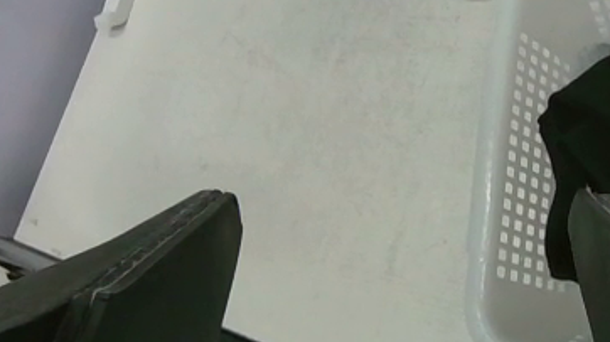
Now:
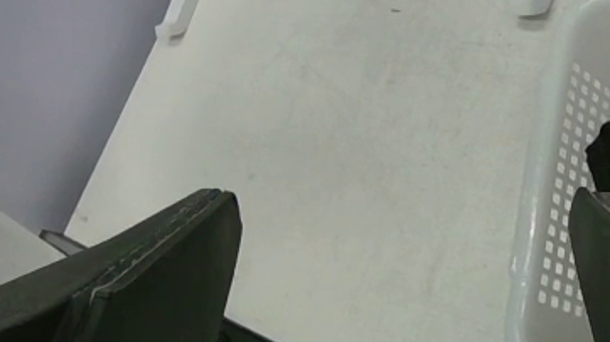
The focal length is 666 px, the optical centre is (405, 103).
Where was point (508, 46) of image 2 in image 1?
[456, 18]
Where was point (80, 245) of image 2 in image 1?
[33, 249]
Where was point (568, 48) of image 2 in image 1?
[515, 17]
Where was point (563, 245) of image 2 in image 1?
[520, 218]
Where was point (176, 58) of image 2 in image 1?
[118, 49]
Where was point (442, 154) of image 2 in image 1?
[396, 132]
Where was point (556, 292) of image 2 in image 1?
[515, 265]
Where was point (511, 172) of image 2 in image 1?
[466, 146]
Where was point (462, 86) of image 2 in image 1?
[413, 62]
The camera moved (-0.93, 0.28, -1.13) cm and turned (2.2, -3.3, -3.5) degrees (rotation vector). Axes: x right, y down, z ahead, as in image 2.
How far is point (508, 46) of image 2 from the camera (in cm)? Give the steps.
Same point in image 1: (456, 18)
Lens distortion: small
Corrected for the turn = (456, 18) rotated by (-2.2, 3.3, 3.5) degrees = (499, 48)
Disparity in x = 499 - 508 = -9 px, too small to triangulate
Depth by eye ~ 60.3 cm
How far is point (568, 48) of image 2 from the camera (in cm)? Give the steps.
Same point in image 1: (515, 17)
Lens distortion: small
Corrected for the turn = (515, 17) rotated by (-2.2, 3.3, 3.5) degrees = (559, 50)
Disparity in x = 559 - 568 = -9 px, too small to triangulate
Depth by eye ~ 44.9 cm
